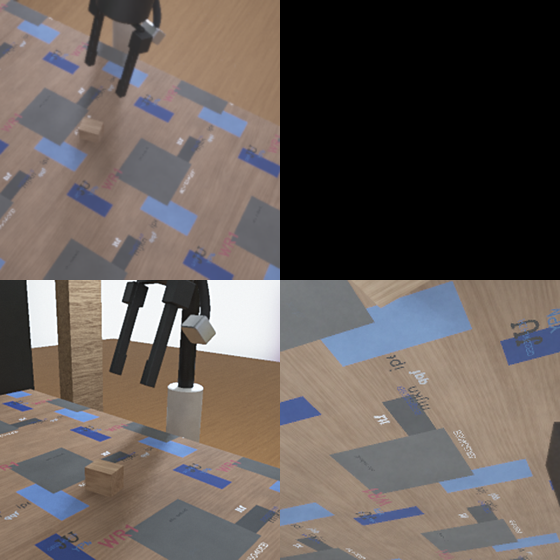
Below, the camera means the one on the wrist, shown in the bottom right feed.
1. What's the z-distance of the spot at <306, 310> from the camera? Use mm. Tell me briefly.
Approximately 257 millimetres.
2. Looking at this photo, what's the depth of the spot at <369, 392>? Use mm. Tell me briefly.
Maybe 331 millimetres.
3. Compute the depth of the spot at <500, 469> in camera coordinates. Use mm. Tell me briefly.
Maybe 451 millimetres.
4. Distance from camera to the spot at <495, 418>: does it exceed 200 millimetres?
yes
5. Depth of the spot at <397, 447> from the viewer? Use mm. Tell me briefly.
Roughly 404 millimetres.
6. Verify: the spot at <384, 344> has smaller depth from the camera than the spot at <365, 527>.
yes
7. how far the spot at <397, 447> from the spot at <306, 310>
Use mm. Answer in a sentence.
It's about 181 millimetres.
8. How far apart are the spot at <365, 527> and the spot at <384, 344> in real space, point to point? Use mm. Tell me briefly.
Close to 353 millimetres.
